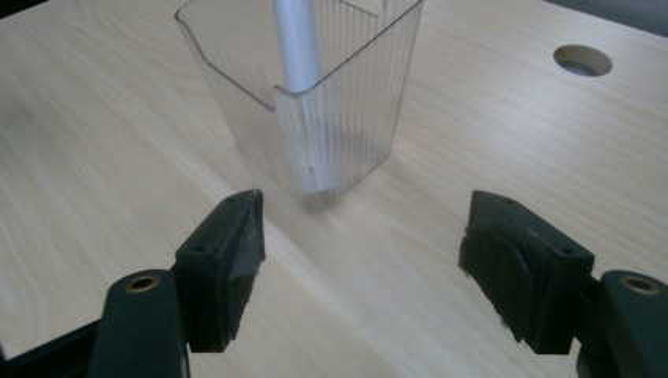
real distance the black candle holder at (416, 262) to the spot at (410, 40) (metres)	no black candle holder in this image
the cup at (315, 103) distance to camera (metres)	0.153
